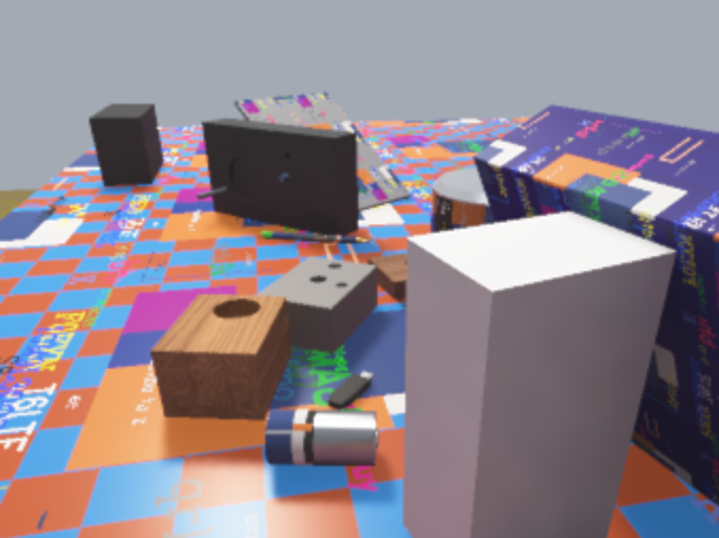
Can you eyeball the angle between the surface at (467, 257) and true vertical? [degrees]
90°
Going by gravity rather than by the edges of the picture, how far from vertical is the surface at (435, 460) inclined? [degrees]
0°
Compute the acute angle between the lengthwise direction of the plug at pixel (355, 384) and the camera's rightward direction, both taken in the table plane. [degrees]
58°
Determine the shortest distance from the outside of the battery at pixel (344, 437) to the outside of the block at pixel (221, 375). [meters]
0.021 m
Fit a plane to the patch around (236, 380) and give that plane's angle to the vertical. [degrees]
0°
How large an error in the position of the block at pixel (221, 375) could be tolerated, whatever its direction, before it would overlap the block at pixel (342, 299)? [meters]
0.010 m
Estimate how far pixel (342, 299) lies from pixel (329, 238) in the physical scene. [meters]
0.201 m
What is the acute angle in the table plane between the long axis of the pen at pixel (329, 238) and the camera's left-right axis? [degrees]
12°
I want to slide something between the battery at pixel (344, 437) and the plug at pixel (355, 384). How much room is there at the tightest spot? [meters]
0.027 m
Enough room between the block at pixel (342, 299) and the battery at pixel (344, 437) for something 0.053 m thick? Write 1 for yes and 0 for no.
1
